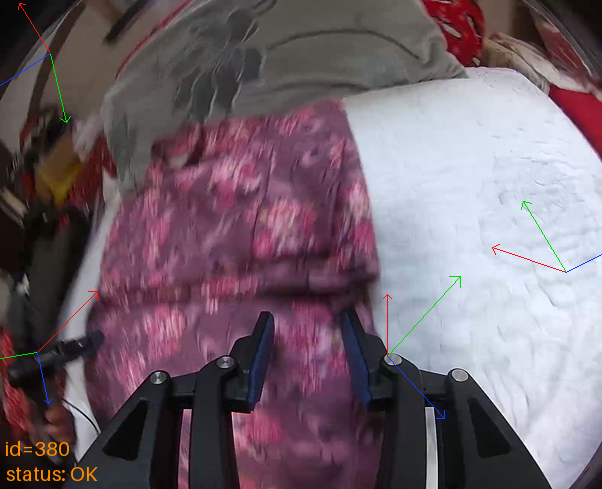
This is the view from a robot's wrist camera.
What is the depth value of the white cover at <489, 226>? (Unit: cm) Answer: The depth is 10.4 cm.
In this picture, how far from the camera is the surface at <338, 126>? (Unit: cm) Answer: Roughly 16.6 cm.
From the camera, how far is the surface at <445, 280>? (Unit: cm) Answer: Close to 10.6 cm.
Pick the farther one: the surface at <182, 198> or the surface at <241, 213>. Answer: The surface at <182, 198>, I'd say.
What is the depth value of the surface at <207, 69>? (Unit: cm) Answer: It's about 21.0 cm away.
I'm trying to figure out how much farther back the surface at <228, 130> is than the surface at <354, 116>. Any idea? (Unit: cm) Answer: It's 4.1 cm deeper.
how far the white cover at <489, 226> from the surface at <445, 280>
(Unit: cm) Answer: 4.6 cm or so.
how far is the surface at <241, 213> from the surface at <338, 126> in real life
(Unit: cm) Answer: It comes to 10.5 cm.
